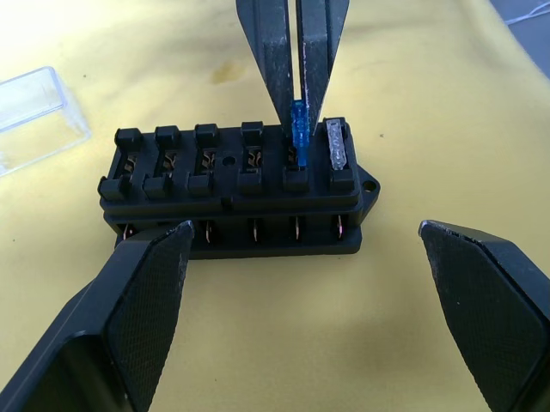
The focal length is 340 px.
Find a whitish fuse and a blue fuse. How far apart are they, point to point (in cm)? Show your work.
Whitish fuse: at (337, 145), depth: about 10.4 cm
Blue fuse: at (299, 130), depth: about 10.2 cm
Gap in the image plane: about 1.3 cm
Depth gap = 10.4 - 10.2 = 0.2 cm
Straight-line distance = sqrt(gap in the image plane^2 + depth gap^2) = sqrt(1.3^2 + 0.2^2) = 1.3 cm
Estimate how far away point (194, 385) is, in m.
0.098
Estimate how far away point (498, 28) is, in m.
0.182
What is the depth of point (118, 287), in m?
0.062
